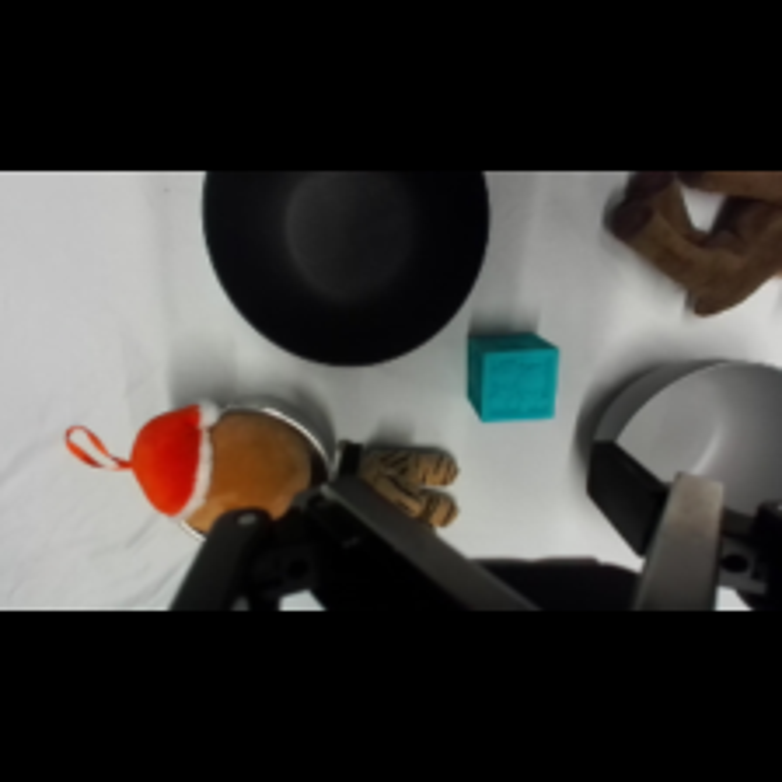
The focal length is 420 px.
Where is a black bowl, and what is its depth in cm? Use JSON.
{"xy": [336, 267], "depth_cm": 32.5}
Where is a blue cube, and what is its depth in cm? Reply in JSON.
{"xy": [511, 378], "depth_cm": 31.1}
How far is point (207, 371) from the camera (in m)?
0.348
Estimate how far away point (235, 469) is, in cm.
29.1
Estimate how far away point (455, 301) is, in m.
0.279
